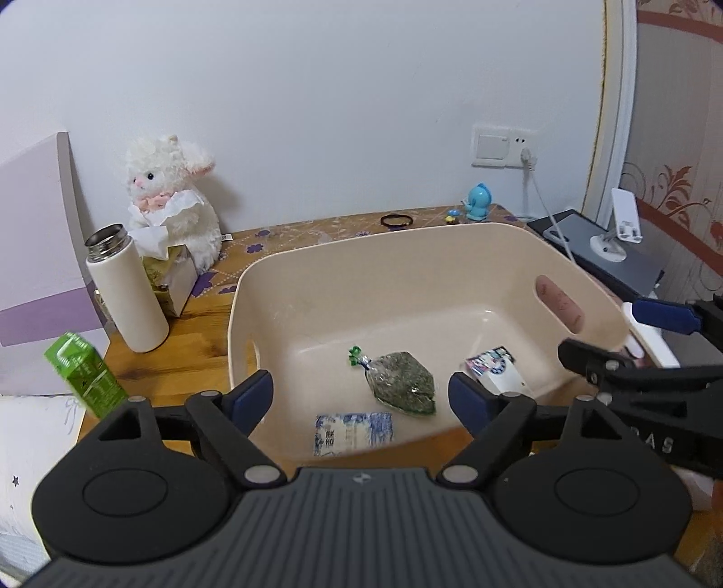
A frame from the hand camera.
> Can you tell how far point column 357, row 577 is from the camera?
3.5 centimetres.
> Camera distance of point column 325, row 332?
36.1 centimetres.
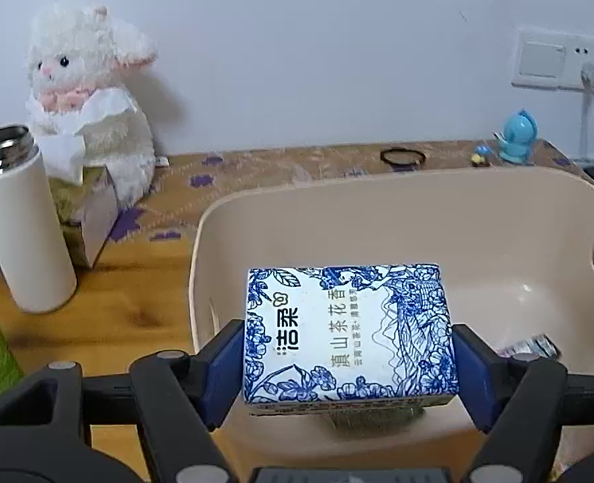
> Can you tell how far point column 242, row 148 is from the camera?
67.3 centimetres.
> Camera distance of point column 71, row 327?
39.3 centimetres.
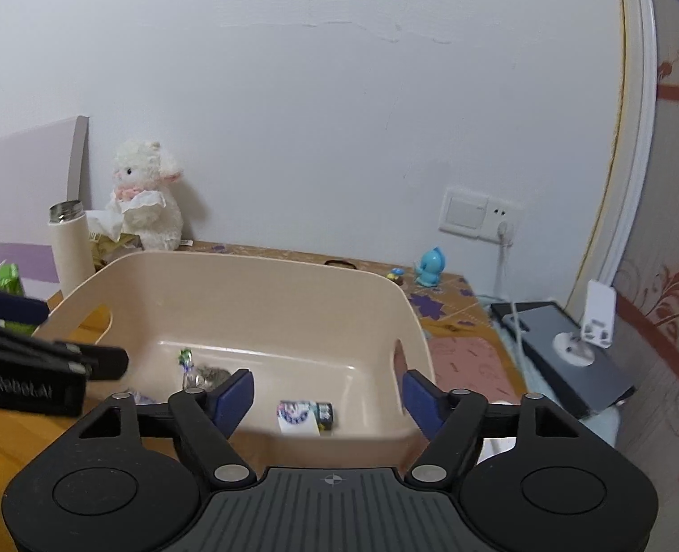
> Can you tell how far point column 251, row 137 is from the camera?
57.6 centimetres.
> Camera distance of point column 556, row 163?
56.8 centimetres.
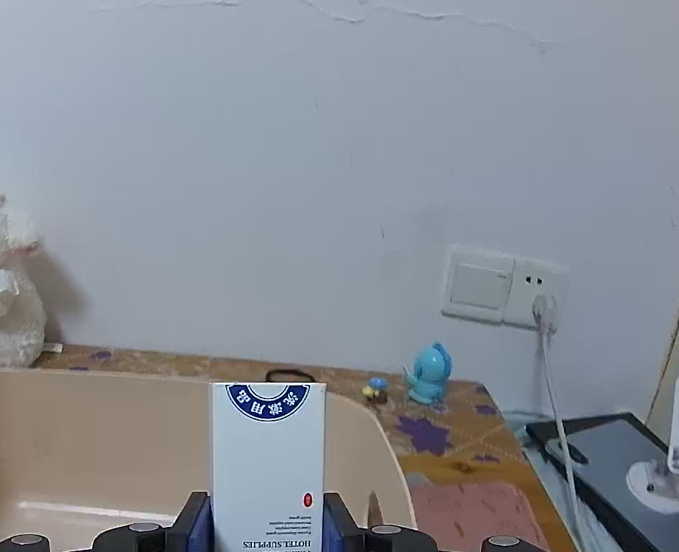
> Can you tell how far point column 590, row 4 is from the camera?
59.7 centimetres.
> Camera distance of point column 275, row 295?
67.0 centimetres.
